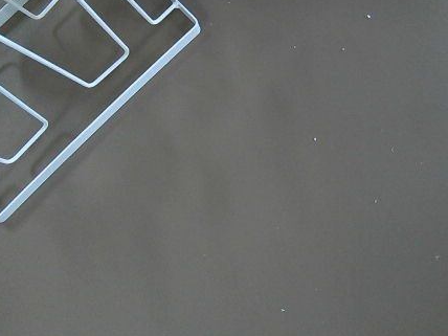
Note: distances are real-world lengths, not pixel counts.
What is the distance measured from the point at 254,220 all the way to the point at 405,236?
0.124 metres

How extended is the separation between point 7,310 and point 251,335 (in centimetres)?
20.2

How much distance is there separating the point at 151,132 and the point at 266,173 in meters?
0.107

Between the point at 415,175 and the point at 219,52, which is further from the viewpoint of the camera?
the point at 219,52

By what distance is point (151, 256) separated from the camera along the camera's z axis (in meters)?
0.410

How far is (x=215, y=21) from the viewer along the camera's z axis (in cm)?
43.6

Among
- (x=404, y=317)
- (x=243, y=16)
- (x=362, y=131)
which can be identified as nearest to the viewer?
(x=404, y=317)

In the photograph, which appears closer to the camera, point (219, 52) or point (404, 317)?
point (404, 317)

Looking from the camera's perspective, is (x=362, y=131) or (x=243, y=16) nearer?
(x=362, y=131)

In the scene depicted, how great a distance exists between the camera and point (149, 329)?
401mm

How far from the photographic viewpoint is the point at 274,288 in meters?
0.395

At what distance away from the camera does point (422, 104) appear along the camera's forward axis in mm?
405

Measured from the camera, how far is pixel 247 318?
394 millimetres

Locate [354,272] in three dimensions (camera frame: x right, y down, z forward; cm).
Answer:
(10.5, 8.4, 39.0)

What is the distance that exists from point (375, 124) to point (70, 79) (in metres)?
0.271

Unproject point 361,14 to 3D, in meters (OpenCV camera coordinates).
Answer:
(0.122, -0.137, 0.423)

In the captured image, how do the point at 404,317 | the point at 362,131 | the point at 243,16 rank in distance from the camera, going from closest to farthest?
the point at 404,317
the point at 362,131
the point at 243,16

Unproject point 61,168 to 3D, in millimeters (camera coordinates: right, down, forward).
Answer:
(-140, 0, 429)

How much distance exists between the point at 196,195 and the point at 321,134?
11.8cm

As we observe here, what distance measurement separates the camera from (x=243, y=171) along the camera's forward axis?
413 mm

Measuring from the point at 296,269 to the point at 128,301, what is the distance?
14.0 cm

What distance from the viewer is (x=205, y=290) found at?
401mm

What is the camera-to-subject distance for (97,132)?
431 millimetres
